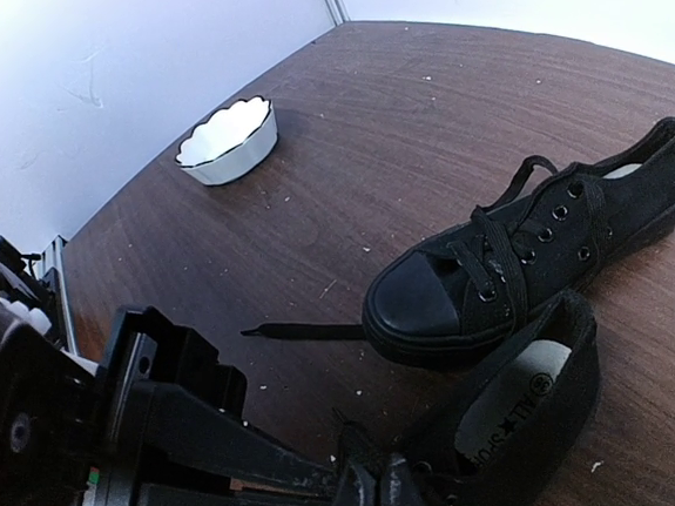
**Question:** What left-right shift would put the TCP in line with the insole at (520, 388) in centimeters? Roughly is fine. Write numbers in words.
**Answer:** Right: eight centimetres.

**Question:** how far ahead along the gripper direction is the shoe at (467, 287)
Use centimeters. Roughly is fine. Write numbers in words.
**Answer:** Twelve centimetres.

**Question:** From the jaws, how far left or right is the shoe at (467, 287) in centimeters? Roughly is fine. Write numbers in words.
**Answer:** Right: five centimetres.

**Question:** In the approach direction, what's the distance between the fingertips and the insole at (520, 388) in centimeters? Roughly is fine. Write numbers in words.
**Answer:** Eight centimetres.

